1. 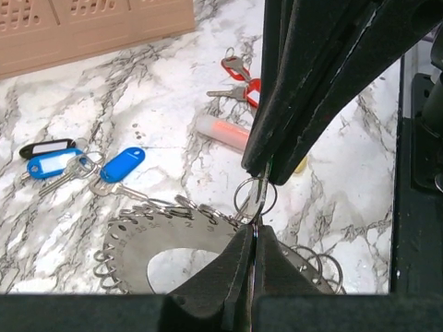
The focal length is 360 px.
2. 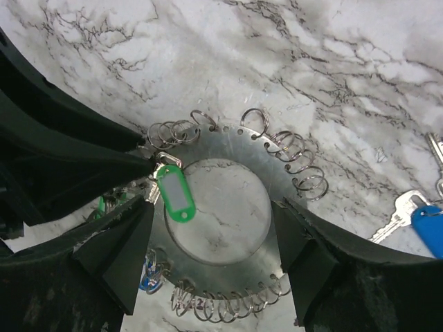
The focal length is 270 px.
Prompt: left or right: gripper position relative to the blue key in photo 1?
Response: right

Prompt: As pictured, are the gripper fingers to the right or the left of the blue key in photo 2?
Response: left

